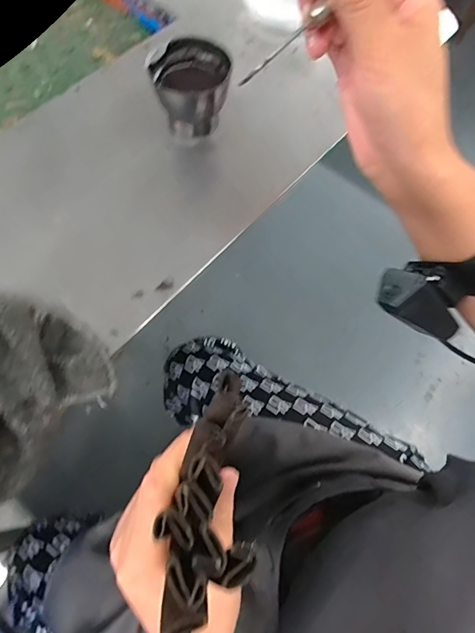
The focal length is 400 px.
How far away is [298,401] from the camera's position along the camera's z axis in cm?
51.5

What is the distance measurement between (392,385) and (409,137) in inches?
44.75

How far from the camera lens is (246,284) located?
4.242 feet

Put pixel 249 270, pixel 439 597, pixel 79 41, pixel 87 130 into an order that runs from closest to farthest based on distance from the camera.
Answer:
pixel 439 597 < pixel 87 130 < pixel 79 41 < pixel 249 270

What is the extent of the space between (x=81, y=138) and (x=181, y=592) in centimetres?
34.0

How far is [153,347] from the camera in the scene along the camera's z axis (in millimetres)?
1212

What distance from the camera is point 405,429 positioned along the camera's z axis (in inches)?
44.83

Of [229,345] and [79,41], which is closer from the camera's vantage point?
[79,41]

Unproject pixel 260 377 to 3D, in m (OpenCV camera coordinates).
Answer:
(0.032, 0.083, 0.554)

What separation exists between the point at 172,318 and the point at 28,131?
2.977ft

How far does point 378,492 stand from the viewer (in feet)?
1.33

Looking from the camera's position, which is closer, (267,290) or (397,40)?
(397,40)

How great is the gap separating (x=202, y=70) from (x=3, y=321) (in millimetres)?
245

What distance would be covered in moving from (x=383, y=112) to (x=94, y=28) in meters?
0.37

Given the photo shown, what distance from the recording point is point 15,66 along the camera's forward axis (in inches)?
15.58

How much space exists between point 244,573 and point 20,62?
1.568 feet

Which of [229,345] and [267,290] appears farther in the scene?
[267,290]

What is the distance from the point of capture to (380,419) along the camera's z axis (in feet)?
3.78

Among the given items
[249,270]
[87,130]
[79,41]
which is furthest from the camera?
[249,270]

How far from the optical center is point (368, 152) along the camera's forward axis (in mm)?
241

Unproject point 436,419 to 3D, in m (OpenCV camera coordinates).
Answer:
(0.587, 0.305, 1.187)

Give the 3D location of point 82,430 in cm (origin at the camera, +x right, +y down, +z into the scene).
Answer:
(-43.9, 32.3, 114.1)

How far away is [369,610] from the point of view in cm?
20.6
